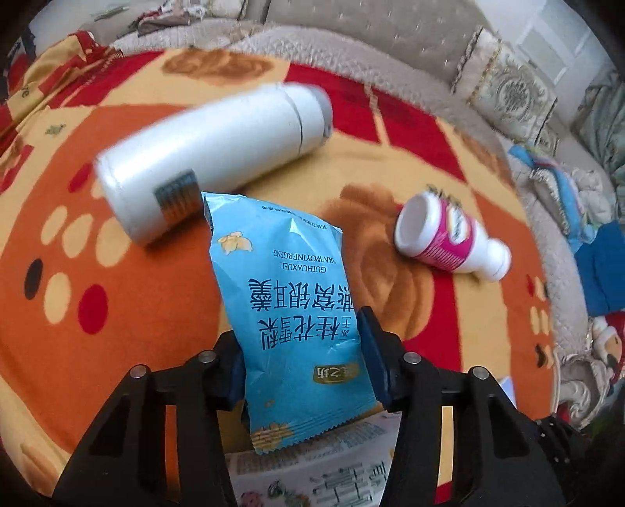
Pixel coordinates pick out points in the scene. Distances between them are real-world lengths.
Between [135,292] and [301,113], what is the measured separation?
0.512ft

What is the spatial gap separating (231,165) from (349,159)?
12.5 centimetres

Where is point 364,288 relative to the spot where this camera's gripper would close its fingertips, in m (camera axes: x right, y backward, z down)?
(0.037, -0.027, -0.013)

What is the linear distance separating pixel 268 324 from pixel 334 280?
3.4 cm

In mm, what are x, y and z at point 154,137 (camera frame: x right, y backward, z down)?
(-81, -95, -61)

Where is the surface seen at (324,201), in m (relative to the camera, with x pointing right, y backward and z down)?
(0.012, -0.181, -0.041)

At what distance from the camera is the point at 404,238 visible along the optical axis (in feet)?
0.544

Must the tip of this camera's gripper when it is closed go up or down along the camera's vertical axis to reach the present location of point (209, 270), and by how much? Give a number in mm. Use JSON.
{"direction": "up", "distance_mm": 25}

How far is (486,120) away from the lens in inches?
36.14

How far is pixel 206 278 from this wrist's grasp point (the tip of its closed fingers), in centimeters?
6.5

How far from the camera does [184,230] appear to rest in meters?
0.143

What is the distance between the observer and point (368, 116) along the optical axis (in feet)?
0.855

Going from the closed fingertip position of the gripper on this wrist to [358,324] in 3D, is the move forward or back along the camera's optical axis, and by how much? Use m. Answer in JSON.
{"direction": "back", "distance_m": 0.022}

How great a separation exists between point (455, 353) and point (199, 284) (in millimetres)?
190

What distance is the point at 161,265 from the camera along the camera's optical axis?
130 millimetres

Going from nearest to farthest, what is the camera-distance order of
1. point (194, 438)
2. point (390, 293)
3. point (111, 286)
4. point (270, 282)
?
point (194, 438) → point (270, 282) → point (111, 286) → point (390, 293)

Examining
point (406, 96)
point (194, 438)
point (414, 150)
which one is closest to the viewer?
point (194, 438)

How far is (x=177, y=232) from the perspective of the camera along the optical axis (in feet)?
0.464

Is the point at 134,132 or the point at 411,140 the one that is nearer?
the point at 134,132

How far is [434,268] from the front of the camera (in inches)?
7.08

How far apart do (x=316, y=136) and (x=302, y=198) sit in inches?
1.91

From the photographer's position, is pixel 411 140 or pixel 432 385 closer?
pixel 432 385

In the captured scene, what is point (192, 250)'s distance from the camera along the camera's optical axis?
13.9 centimetres

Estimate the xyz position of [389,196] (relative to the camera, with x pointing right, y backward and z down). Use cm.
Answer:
(7.2, -20.2, -5.2)

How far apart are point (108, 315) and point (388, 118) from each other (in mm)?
362

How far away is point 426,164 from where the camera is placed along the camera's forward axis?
246 mm

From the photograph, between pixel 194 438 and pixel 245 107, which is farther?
pixel 245 107
